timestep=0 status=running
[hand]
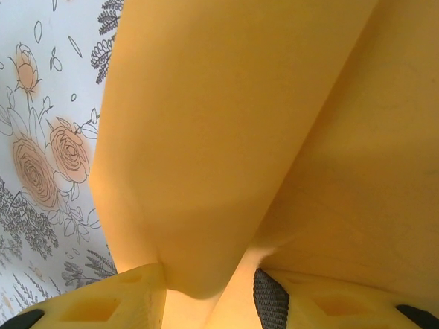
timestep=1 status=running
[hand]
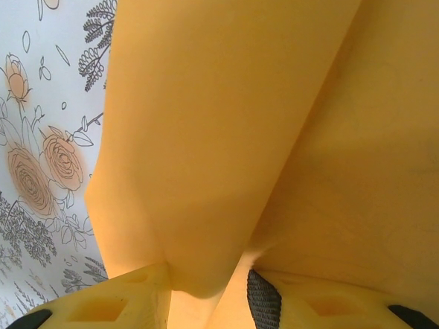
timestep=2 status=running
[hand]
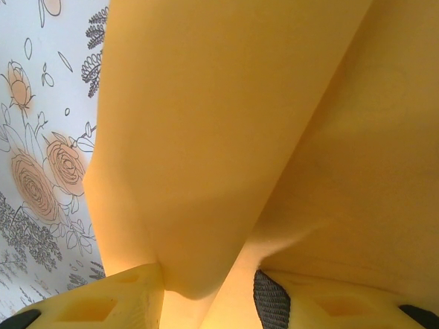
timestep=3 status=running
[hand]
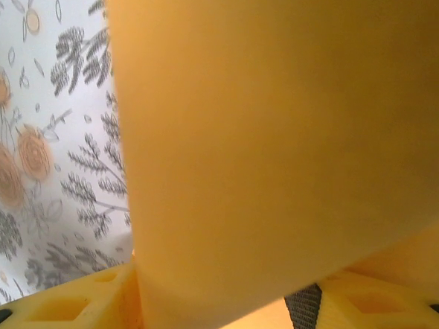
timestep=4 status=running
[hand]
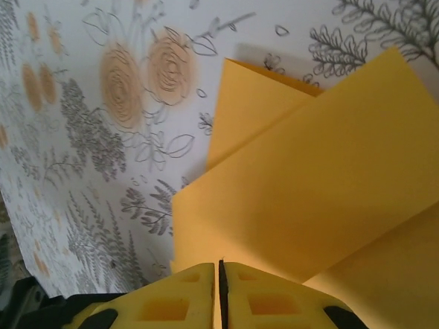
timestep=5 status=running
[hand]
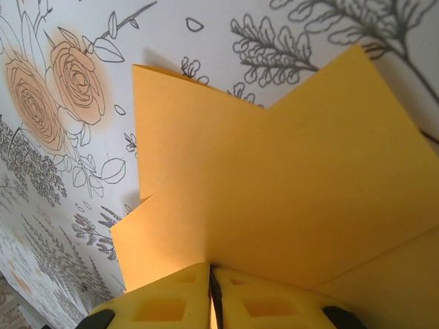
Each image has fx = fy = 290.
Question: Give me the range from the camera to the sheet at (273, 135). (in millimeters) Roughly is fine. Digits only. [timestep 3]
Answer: 73

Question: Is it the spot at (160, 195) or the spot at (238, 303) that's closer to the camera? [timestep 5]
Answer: spot at (238, 303)

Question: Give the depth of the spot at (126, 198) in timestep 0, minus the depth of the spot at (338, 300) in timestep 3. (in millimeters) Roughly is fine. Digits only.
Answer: 38

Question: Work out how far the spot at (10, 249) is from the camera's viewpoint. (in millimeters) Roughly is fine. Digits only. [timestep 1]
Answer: 209

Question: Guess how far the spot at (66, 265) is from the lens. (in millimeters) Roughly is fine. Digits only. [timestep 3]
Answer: 162

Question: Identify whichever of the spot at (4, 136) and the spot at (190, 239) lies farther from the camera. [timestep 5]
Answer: spot at (4, 136)

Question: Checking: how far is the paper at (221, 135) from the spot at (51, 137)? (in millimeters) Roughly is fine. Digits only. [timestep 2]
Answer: 86

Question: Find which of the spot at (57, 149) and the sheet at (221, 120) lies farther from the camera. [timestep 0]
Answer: spot at (57, 149)

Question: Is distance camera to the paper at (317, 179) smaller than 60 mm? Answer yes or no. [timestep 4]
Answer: no

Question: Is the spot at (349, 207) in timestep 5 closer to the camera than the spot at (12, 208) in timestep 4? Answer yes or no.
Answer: yes

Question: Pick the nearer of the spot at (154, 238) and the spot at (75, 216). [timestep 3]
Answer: spot at (154, 238)

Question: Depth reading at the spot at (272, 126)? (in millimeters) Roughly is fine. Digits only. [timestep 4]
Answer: 84

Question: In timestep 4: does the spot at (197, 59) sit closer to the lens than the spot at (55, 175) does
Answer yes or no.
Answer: yes

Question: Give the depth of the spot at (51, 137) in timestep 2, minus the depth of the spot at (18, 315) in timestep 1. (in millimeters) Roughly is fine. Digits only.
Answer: -148

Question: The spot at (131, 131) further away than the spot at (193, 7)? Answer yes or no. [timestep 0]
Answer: yes

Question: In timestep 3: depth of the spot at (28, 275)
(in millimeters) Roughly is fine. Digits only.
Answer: 191

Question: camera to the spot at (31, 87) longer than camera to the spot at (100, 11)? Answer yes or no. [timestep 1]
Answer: yes

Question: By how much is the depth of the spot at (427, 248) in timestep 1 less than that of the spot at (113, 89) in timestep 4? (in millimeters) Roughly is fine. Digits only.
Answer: 88

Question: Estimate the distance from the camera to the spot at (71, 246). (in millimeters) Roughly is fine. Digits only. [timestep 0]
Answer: 156

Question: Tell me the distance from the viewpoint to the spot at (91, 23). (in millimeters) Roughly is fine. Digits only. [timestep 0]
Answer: 92

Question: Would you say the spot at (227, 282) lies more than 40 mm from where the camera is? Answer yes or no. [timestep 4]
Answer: yes

